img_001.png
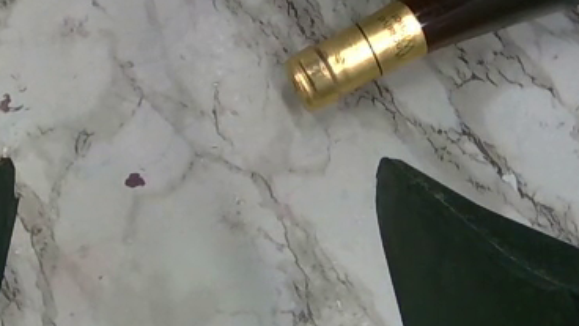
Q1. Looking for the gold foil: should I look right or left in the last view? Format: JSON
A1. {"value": "right"}

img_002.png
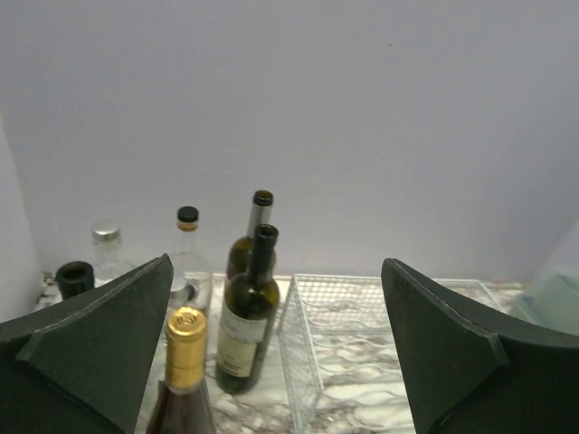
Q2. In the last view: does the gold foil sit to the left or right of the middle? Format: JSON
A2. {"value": "left"}

